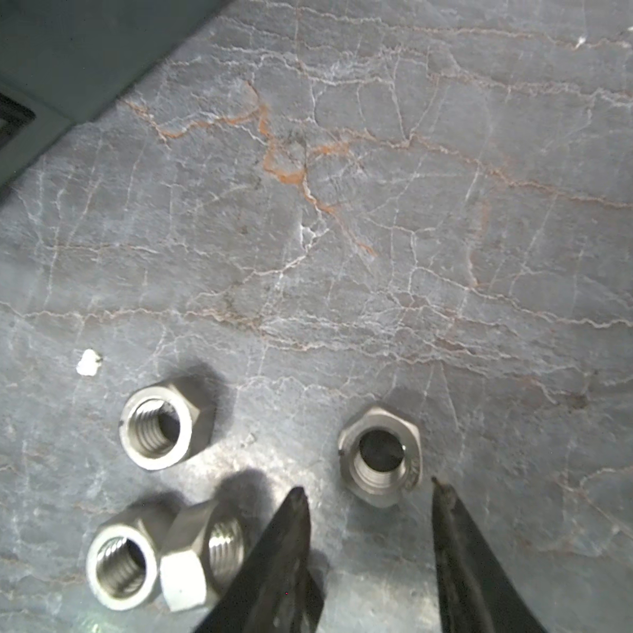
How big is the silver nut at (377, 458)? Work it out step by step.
True size ≈ 2.8 cm
Edges: (346, 486), (416, 425)
Size in the image = √((416 − 346)² + (486 − 425)²) = 93 px
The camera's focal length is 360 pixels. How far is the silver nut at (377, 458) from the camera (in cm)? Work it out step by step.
Distance from the camera = focal length × true size / size in the image = 360 × 2.8 / 93 = 10.8 cm
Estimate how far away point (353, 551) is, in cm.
11.1
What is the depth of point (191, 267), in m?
0.124
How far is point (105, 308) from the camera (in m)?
0.126
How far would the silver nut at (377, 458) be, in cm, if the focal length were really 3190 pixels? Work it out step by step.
Distance from the camera = focal length × true size / size in the image = 3190 × 2.8 / 93 = 96.0 cm
